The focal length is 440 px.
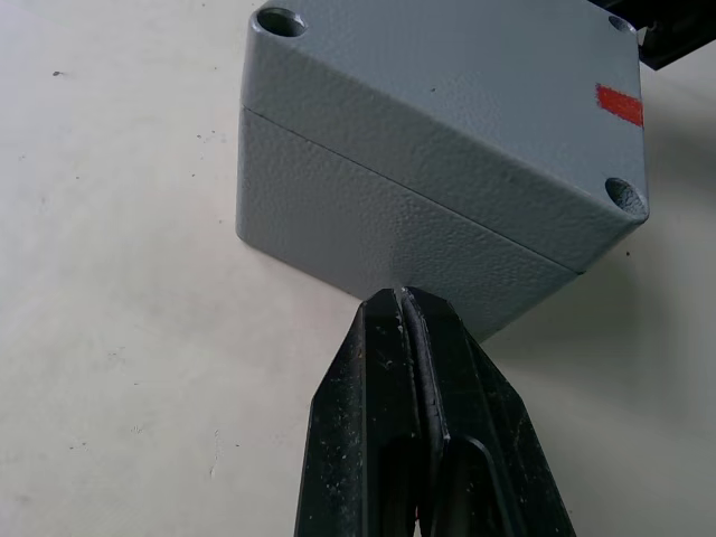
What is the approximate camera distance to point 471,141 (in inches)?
2.68

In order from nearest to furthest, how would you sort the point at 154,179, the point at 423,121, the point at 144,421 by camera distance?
the point at 423,121 < the point at 144,421 < the point at 154,179

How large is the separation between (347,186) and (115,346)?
6.1 cm

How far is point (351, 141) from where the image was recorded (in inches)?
2.92

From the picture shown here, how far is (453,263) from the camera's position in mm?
86

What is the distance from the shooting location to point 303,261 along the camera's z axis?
0.109m

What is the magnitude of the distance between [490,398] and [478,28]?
6.7 centimetres

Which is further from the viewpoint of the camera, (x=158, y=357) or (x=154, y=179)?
(x=154, y=179)

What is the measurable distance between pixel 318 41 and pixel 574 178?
0.148ft

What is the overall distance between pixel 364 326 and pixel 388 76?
0.138 feet

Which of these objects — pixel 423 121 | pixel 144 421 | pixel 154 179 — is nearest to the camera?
pixel 423 121

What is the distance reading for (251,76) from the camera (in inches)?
2.77

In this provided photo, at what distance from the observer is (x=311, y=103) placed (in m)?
0.071

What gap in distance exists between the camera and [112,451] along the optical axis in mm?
86

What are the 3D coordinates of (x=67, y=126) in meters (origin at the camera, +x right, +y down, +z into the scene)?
(-0.080, -0.038, 0.119)

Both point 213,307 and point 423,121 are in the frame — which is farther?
point 213,307

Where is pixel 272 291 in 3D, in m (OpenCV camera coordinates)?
(-0.021, 0.006, 0.109)

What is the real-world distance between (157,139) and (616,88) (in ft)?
0.377

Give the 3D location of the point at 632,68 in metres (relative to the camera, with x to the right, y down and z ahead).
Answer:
(0.060, -0.044, 0.096)

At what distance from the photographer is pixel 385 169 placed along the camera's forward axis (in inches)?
2.99

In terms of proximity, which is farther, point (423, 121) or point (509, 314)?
point (509, 314)

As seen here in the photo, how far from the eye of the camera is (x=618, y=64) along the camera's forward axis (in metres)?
0.095

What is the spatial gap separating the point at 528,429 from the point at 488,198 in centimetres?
3.7
